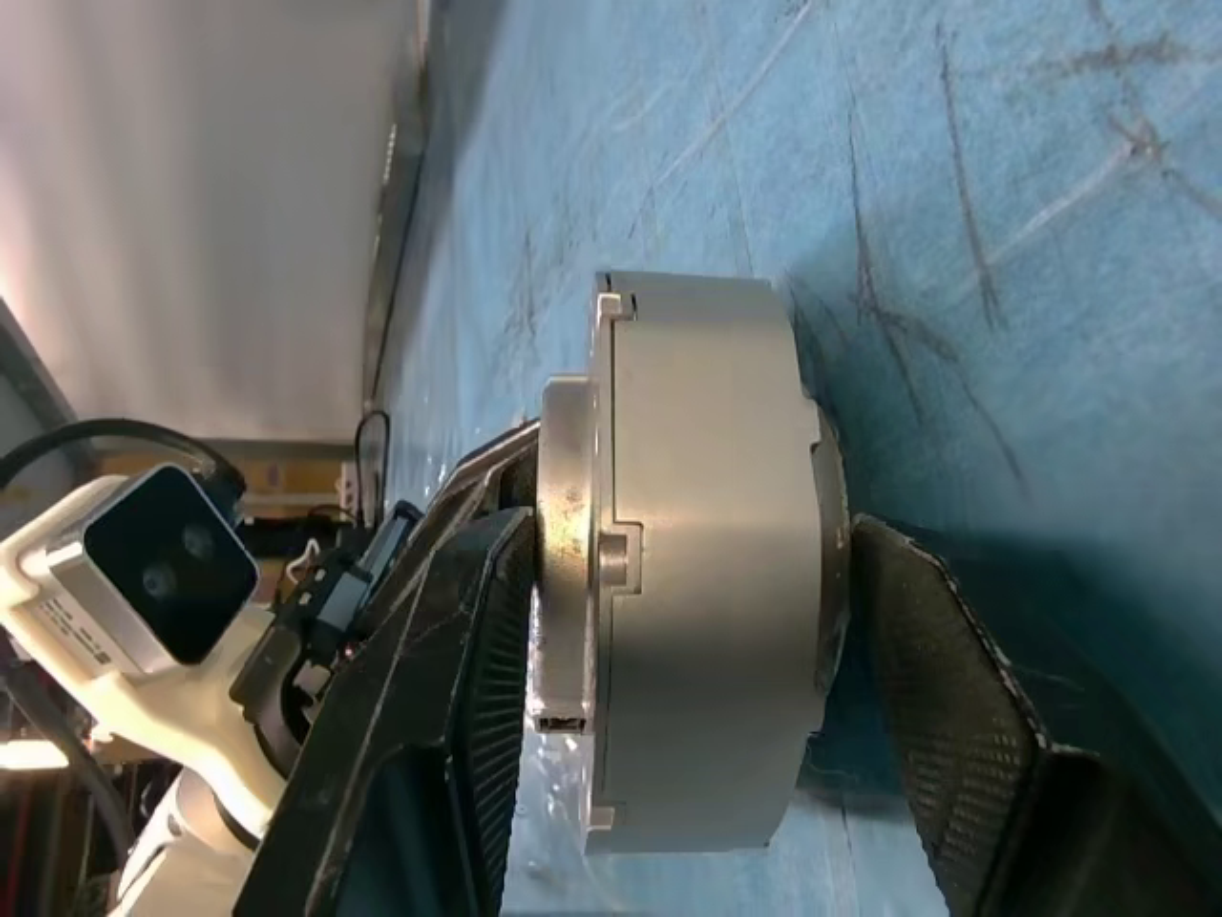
> Does the motor housing at (695, 574) stretch wider than 0.08 meters?
no
> Tell me how far it is between the motor housing at (695, 574) and the lid at (569, 574). Report lengths in meters.
0.019
> What is the length of the motor housing at (695, 574) at its widest or tallest, whichever is longer in meters?
0.085
